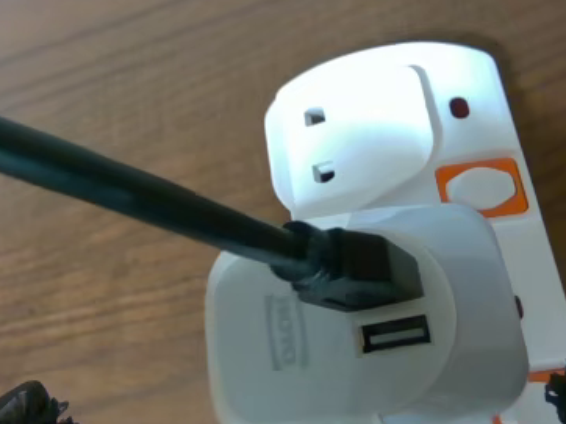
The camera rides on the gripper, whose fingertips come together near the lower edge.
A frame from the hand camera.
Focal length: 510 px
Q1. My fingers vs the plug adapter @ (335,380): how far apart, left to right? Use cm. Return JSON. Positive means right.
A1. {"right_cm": 1}

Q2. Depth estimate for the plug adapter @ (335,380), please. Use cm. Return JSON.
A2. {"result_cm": 10}

